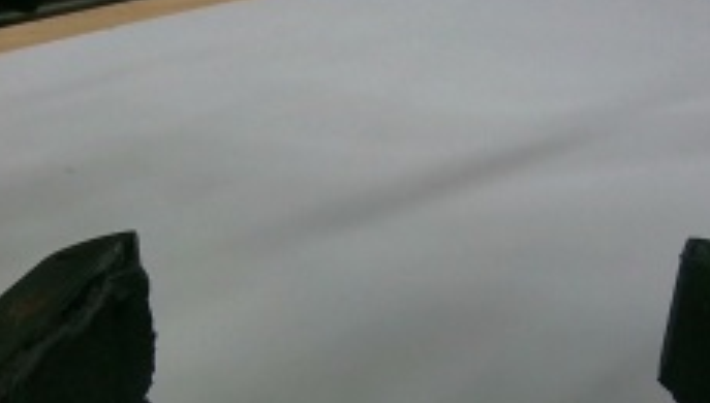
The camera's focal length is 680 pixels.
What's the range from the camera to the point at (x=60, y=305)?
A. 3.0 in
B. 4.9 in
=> A.
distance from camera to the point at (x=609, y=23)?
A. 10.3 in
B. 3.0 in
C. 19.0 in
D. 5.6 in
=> C.
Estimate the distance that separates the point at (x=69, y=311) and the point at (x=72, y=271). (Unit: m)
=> 0.009 m
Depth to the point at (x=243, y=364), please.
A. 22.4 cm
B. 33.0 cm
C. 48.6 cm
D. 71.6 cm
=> A.
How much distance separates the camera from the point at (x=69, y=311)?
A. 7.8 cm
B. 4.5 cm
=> A.
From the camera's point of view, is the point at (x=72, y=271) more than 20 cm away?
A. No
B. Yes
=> A.
